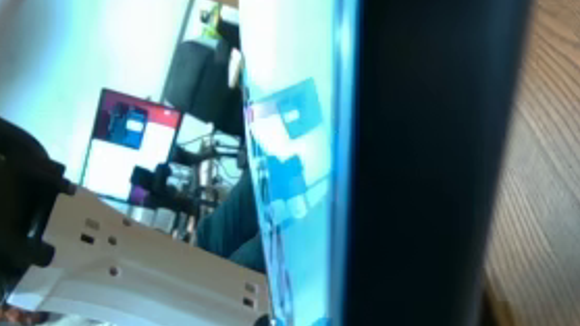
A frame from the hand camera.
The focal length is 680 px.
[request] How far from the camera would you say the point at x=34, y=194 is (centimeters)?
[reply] That's 36.0 centimeters.
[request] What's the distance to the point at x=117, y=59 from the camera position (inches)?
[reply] Around 159.4 inches.
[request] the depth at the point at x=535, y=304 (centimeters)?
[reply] 51.4 centimeters.
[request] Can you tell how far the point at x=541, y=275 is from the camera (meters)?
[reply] 0.517 meters.
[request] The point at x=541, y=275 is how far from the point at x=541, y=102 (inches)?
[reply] ~6.5 inches
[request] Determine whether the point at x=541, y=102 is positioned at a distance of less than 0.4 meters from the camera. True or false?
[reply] false
